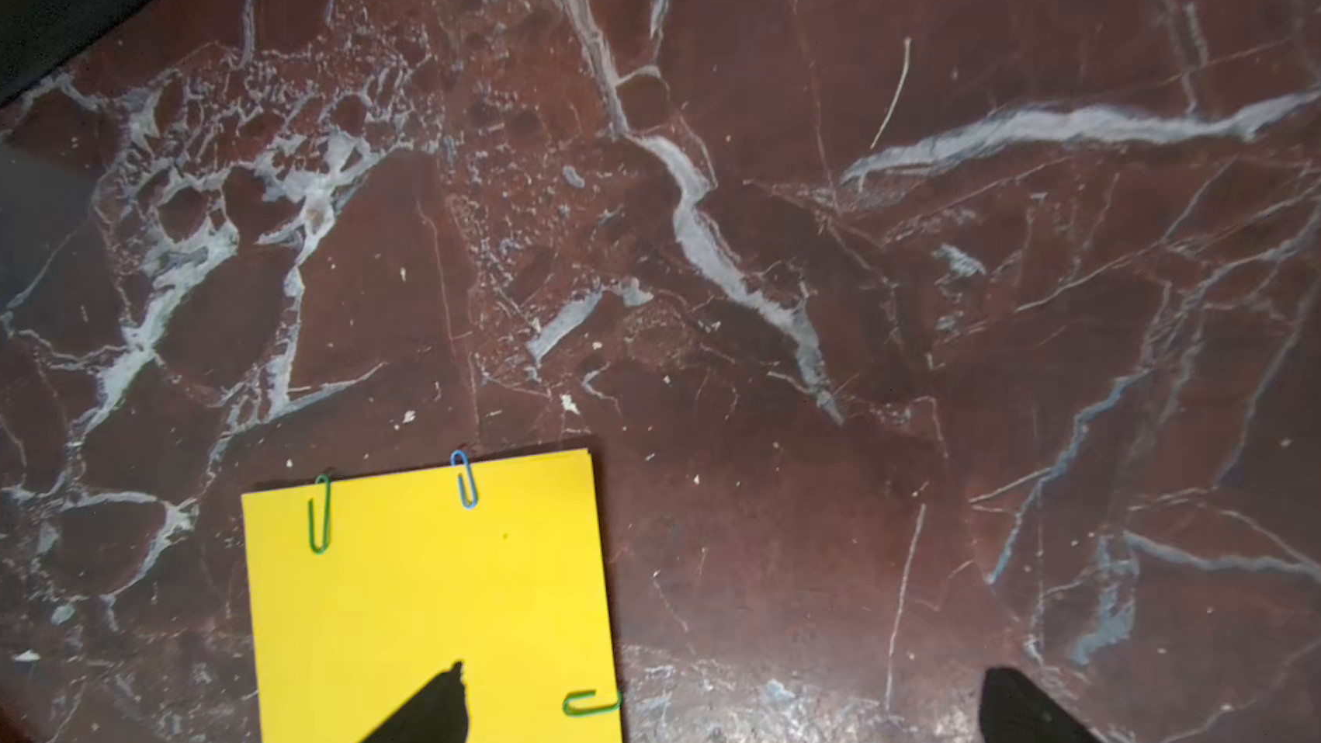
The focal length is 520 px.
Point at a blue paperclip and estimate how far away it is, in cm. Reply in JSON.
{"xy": [458, 453], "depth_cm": 19.3}
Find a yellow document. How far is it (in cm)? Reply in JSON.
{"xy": [432, 585], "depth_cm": 19.4}
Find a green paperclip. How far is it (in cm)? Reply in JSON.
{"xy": [577, 695], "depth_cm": 18.2}
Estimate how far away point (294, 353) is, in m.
0.210
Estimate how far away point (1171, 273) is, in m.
0.152
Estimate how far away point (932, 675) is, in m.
0.161
